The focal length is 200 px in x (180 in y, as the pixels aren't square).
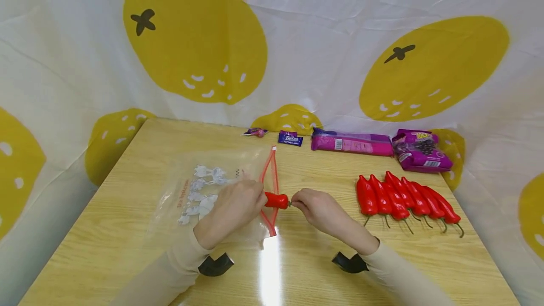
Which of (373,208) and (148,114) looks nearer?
(373,208)

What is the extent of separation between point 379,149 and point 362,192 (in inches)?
8.77

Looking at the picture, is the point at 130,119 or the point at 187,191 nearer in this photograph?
the point at 187,191

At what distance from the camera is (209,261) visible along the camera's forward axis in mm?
328

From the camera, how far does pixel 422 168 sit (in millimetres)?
649

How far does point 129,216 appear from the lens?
439 mm

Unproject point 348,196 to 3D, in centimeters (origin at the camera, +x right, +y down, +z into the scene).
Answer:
(22.1, 14.5, 57.4)

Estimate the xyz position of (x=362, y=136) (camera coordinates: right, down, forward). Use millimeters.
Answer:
(313, -59, 684)

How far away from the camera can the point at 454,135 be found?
2.218 ft

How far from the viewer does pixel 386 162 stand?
0.679 m

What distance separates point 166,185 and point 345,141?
1.817ft

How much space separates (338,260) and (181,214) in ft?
1.162

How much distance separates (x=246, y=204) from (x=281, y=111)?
15.15 inches

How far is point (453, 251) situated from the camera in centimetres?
50.6

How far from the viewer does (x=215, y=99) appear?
23.78 inches

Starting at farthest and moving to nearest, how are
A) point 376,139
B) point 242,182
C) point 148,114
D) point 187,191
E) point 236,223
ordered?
point 376,139 > point 148,114 > point 187,191 > point 242,182 > point 236,223

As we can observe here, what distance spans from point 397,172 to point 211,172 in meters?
0.595

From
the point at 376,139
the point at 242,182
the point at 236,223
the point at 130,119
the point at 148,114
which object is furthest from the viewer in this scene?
the point at 376,139

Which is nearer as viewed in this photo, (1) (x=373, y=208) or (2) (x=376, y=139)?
(1) (x=373, y=208)

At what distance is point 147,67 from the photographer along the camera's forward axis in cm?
50.7

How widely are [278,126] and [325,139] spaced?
0.164 m

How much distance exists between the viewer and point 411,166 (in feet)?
2.138

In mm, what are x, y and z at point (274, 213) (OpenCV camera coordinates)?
(4, 147, 423)
